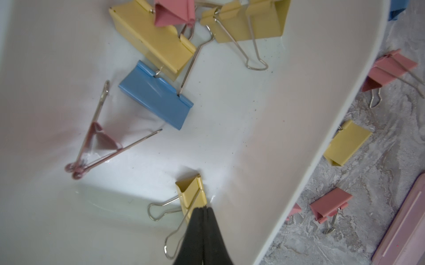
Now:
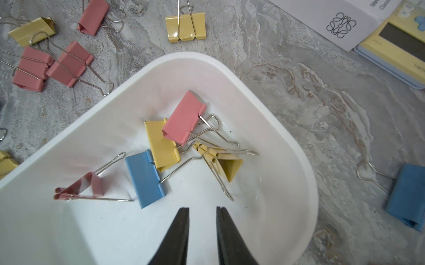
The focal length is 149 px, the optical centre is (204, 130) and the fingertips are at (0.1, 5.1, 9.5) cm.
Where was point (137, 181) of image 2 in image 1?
[153, 103]
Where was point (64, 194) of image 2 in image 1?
[79, 170]
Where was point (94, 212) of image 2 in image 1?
[122, 167]
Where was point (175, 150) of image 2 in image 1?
[183, 39]
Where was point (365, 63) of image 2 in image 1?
out of view
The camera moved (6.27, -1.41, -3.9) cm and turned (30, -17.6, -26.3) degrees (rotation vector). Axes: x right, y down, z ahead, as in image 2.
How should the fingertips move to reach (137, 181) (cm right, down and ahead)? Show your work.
Same point in image 1: (153, 103)
Lens distortion: small
With the camera's turn undone = (153, 103) rotated by (-30, 17.6, 26.3) degrees = (198, 171)
Parallax in x = 198 - 137 = 61 px
Pixels from centre = 198 - 204 = -6 px
Depth = (focal length · move right - pixels from centre · move ahead) / parallax = (149 · 6.27 - (-6) · (-3.9)) / 61 = (934.23 - 23.4) / 61 = 910.83 / 61 = 14.9 cm
Right of the camera ≈ -6.6 cm
Down from the camera ≈ 4.8 cm
Offset = (right, down, depth) - fingertips = (-6.6, 4.8, 14.9) - (0.1, 5.1, 9.5) = (-6.7, -0.3, 5.4) cm
Between the fingers? no
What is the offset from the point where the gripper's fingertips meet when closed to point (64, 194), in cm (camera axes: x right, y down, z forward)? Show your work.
Same point in image 1: (79, 170)
Lens distortion: small
With the camera's turn undone = (79, 170) rotated by (-30, 17.6, 26.3) degrees = (106, 196)
Parallax in x = 106 - 64 = 42 px
Pixels from centre = 106 - 204 = -98 px
Depth = (focal length · move right - pixels from centre · move ahead) / parallax = (149 · 6.27 - (-98) · (-3.9)) / 42 = (934.23 - 382.2) / 42 = 552.03 / 42 = 13.1 cm
Right of the camera ≈ -12.3 cm
Down from the camera ≈ 5.3 cm
Offset = (right, down, depth) - fingertips = (-12.3, 5.3, 13.1) - (0.1, 5.1, 9.5) = (-12.4, 0.2, 3.6) cm
Between the fingers? no
